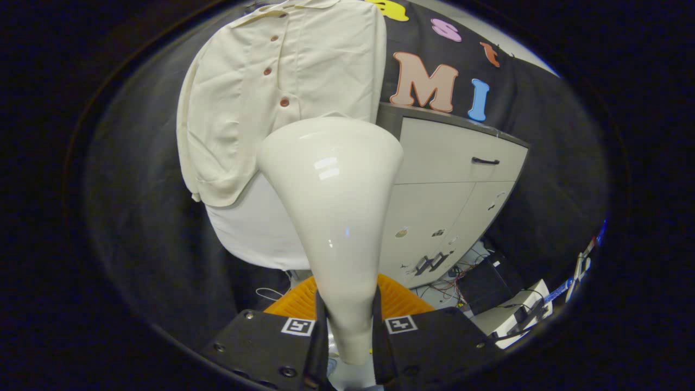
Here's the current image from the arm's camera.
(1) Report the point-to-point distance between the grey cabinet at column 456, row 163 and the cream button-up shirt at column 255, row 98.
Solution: approx. 41.1 centimeters
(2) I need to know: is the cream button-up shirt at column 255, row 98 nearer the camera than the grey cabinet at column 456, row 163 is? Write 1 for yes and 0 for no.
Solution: 1
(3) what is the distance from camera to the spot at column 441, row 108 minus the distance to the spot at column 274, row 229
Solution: approx. 29.8 centimeters
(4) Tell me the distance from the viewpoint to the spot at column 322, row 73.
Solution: approx. 20.9 centimeters
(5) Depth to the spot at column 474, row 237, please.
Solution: approx. 60.5 centimeters
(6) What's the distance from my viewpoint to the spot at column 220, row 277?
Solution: approx. 49.1 centimeters
